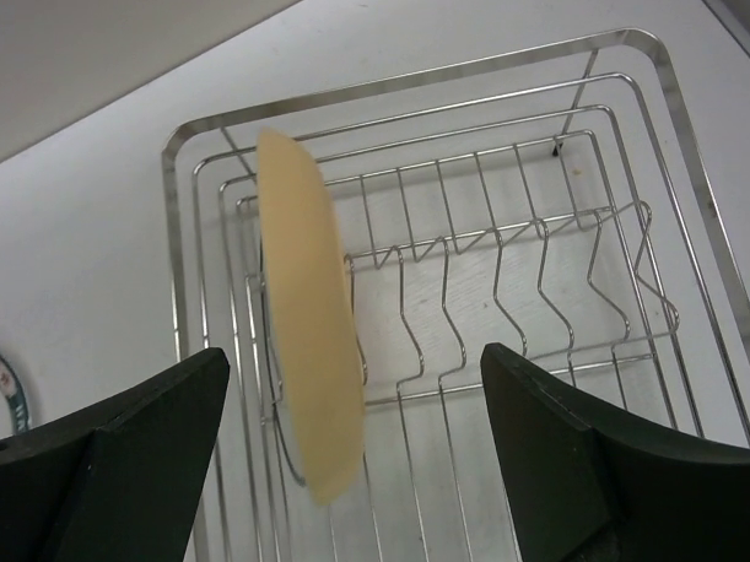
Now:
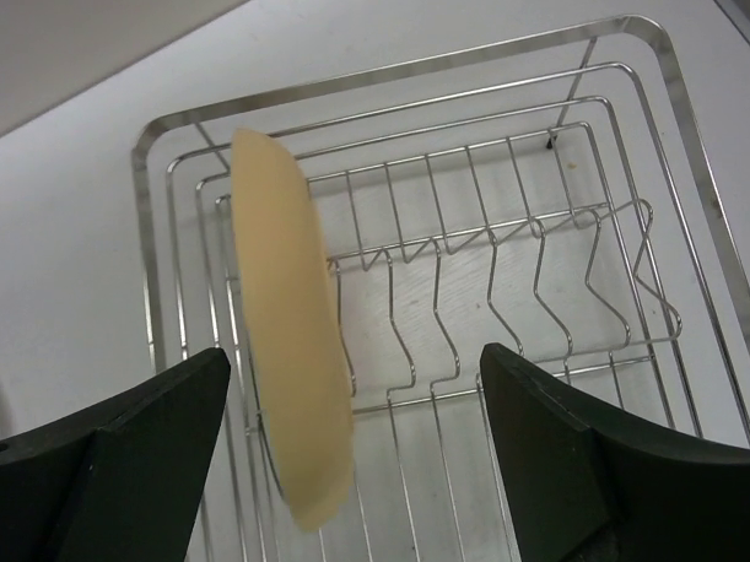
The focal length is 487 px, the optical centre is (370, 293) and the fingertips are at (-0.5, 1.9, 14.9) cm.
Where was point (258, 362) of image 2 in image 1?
[277, 351]
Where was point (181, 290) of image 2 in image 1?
[203, 286]
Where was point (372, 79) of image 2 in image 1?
[386, 87]
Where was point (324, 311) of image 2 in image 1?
[340, 305]
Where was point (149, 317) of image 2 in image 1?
[175, 309]
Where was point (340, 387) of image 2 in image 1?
[353, 377]
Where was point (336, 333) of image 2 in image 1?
[350, 327]
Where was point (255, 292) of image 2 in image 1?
[278, 285]
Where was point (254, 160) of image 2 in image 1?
[280, 159]
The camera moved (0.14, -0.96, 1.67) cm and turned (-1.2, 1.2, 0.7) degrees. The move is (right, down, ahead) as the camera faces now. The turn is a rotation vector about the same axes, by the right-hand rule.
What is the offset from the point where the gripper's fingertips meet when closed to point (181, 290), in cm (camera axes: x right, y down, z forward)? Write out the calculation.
In image 1: (203, 286)
Lens distortion: small
With the camera's turn undone = (203, 286) rotated by (1.2, -1.2, -0.7) degrees = (191, 278)
Disparity in y = 278 − 290 = -12 px
Pixels from centre = 278 − 293 = -15 px
Depth = (focal length × move down − pixels from centre × move ahead) / disparity = (487 × (-0.96) − (-15) × 1.67) / (-12) = (-467.52 − (-25.05)) / (-12) = -442.47 / (-12) = 36.9 cm
Right of the camera = (x − centre x) × depth / focal length = (181 − 370) × 36.9 / 487 = -14.3 cm
Down from the camera = (y − centre y) × depth / focal length = (290 − 293) × 36.9 / 487 = -0.2 cm
From the fingertips = (right, down, depth) − fingertips = (-14.3, -0.2, 36.9) − (-0.5, 1.9, 14.9) = (-13.8, -2.1, 22.0) cm
Between the fingers? no
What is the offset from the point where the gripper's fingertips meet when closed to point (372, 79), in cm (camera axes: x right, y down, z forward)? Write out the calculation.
In image 1: (386, 87)
Lens distortion: small
With the camera's turn undone = (386, 87) rotated by (1.2, -1.2, -0.7) degrees = (373, 75)
Disparity in y = 75 − 79 = -4 px, too small to triangulate
Depth ≈ 27.5 cm
Right of the camera = (x − centre x) × depth / focal length = (372 − 370) × 27.5 / 487 = 0.1 cm
Down from the camera = (y − centre y) × depth / focal length = (79 − 293) × 27.5 / 487 = -12.1 cm
From the fingertips = (right, down, depth) − fingertips = (0.1, -12.1, 27.5) − (-0.5, 1.9, 14.9) = (0.6, -14.0, 12.6) cm
Between the fingers? no
